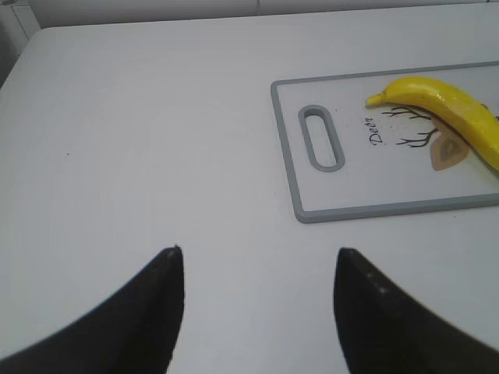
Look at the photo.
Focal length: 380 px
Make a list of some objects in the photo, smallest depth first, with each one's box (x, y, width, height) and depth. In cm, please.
- white cutting board: [271, 62, 228, 161]; 41.9 cm
- yellow banana: [366, 76, 133, 95]; 42.7 cm

